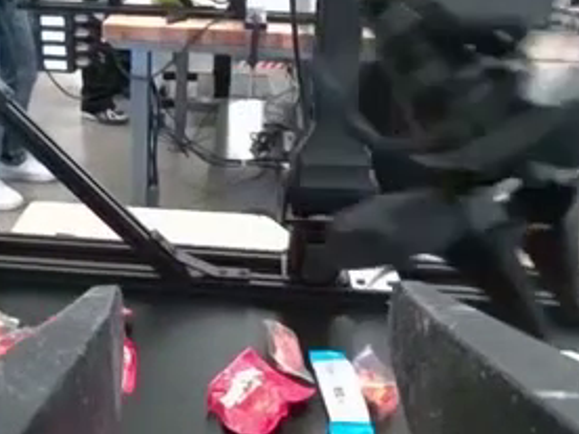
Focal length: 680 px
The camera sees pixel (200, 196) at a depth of 2.460m.
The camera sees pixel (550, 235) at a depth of 0.380m.
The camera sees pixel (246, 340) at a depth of 0.629m.
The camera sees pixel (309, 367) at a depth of 0.603m.
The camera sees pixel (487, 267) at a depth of 0.367m.
